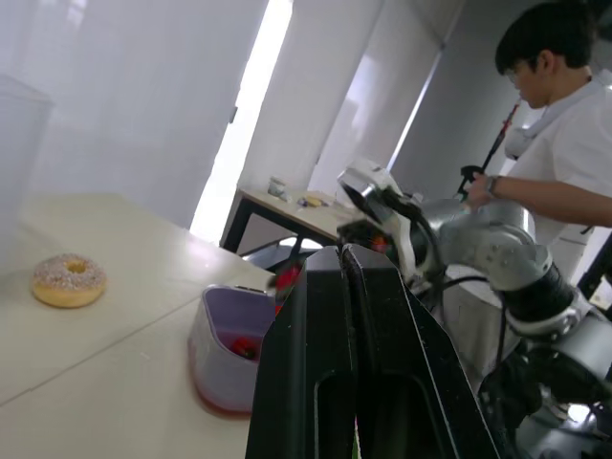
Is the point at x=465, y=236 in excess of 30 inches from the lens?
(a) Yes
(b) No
b
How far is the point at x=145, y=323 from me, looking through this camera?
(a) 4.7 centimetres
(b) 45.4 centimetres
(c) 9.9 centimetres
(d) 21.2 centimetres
b
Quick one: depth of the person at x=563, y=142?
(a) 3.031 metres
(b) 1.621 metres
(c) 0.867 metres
c
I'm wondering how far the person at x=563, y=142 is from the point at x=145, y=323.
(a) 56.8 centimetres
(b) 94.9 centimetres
b
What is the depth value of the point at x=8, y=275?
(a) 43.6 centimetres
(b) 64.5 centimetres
a
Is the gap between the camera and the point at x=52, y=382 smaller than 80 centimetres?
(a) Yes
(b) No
a
